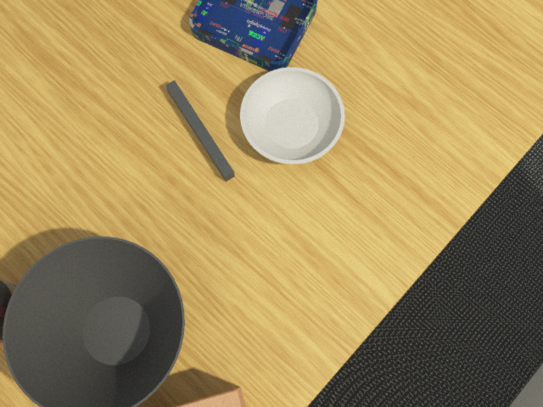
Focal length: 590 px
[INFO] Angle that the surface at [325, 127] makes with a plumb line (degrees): 57 degrees
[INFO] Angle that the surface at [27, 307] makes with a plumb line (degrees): 27 degrees
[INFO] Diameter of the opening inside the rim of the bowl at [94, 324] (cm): 12 cm
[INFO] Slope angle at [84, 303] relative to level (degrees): 58 degrees
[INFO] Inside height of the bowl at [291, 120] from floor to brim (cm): 2 cm
